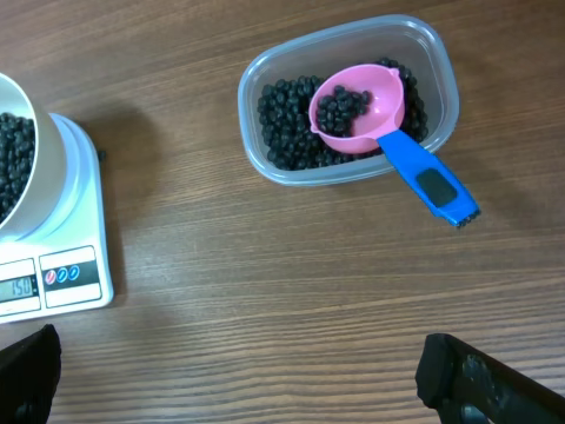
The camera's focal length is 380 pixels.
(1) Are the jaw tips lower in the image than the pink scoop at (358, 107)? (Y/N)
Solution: Y
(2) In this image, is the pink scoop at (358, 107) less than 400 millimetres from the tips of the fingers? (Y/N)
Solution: Y
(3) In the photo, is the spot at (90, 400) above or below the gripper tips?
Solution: below
